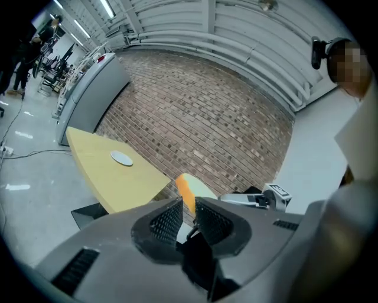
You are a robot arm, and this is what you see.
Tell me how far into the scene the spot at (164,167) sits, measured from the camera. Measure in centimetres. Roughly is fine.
Approximately 101 centimetres.

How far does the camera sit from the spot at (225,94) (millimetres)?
Approximately 1052 millimetres.

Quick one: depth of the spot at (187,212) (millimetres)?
Approximately 938 millimetres.

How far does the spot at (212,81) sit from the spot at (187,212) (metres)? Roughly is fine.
Approximately 1.79 metres.

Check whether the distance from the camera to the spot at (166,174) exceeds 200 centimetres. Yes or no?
No.

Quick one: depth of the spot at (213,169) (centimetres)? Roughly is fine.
Approximately 96 centimetres.

